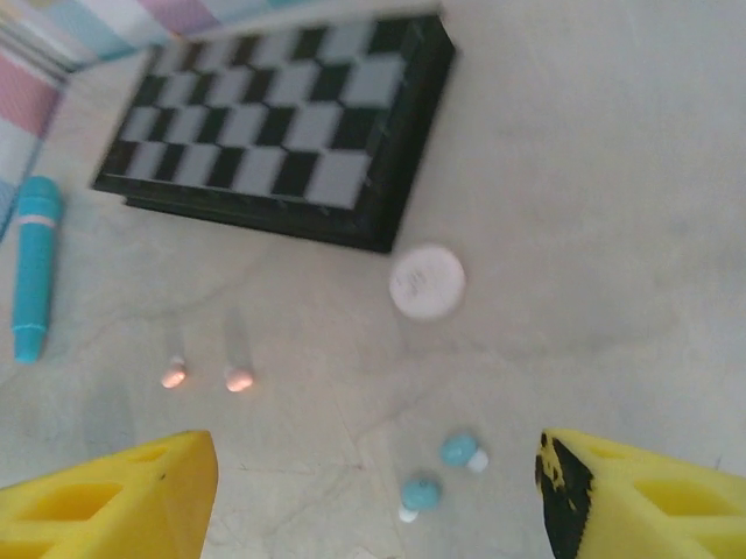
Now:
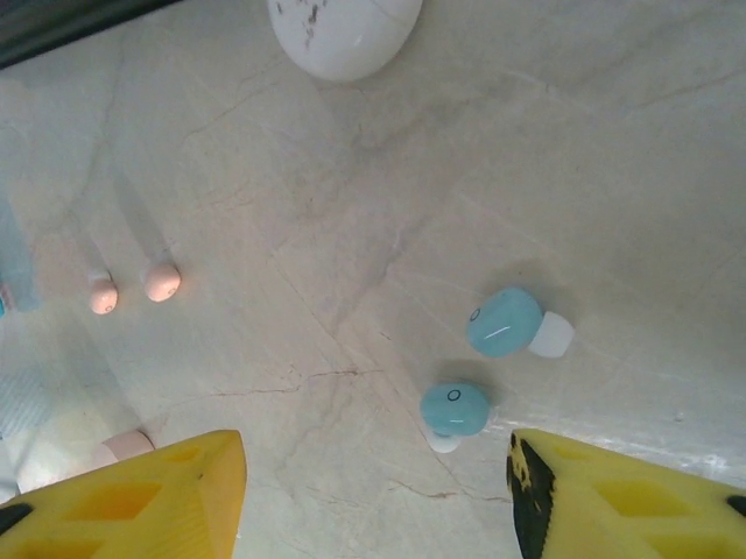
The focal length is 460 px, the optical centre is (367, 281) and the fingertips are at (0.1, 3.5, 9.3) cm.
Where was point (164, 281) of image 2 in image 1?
[244, 379]
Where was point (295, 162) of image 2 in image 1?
[368, 342]
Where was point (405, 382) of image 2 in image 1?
[391, 479]
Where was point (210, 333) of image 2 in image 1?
[257, 423]
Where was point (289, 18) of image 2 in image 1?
[402, 288]
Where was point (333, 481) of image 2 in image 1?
[313, 546]
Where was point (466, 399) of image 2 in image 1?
[429, 487]
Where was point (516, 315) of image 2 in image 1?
[465, 445]
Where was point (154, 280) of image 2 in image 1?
[237, 376]
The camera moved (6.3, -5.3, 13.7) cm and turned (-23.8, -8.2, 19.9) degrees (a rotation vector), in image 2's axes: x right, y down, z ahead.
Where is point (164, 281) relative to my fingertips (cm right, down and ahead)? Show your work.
Same point in image 1: (244, 379)
Lens distortion: small
With the camera's turn undone = (244, 379) rotated by (23.8, 8.2, -19.9) degrees = (320, 212)
Parallax in x = 320 − 164 = 156 px
Pixels from centre = 320 − 367 = -47 px
Depth = (focal length × move right − pixels from centre × move ahead) ÷ parallax = (460 × 6.3 − (-47) × 13.7) ÷ 156 = (2898 − (-643.9)) ÷ 156 = 3541.9 ÷ 156 = 22.7 cm
Right of the camera = (x − centre x) × depth ÷ focal length = (164 − 367) × 22.7 ÷ 460 = -10.0 cm
Down from the camera = (y − centre y) × depth ÷ focal length = (281 − 281) × 22.7 ÷ 460 = 0.0 cm
Offset = (right, down, depth) − fingertips = (-10.0, 0.0, 22.7) − (0.1, 3.5, 9.3) = (-10.1, -3.5, 13.4) cm
Would closing now pinch that exact spot? no
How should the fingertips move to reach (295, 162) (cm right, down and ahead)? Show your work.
Same point in image 1: (368, 342)
Lens distortion: small
With the camera's turn undone = (368, 342) rotated by (23.8, 8.2, -19.9) degrees = (422, 134)
Parallax in x = 422 − 295 = 127 px
Pixels from centre = 422 − 367 = 55 px
Depth = (focal length × move right − pixels from centre × move ahead) ÷ parallax = (460 × 6.3 − 55 × 13.7) ÷ 127 = (2898 − 753.5) ÷ 127 = 2144.5 ÷ 127 = 16.9 cm
Right of the camera = (x − centre x) × depth ÷ focal length = (295 − 367) × 16.9 ÷ 460 = -2.6 cm
Down from the camera = (y − centre y) × depth ÷ focal length = (162 − 281) × 16.9 ÷ 460 = -4.4 cm
Offset = (right, down, depth) − fingertips = (-2.6, -4.4, 16.9) − (0.1, 3.5, 9.3) = (-2.7, -7.9, 7.6) cm
Would closing now pinch that exact spot? no
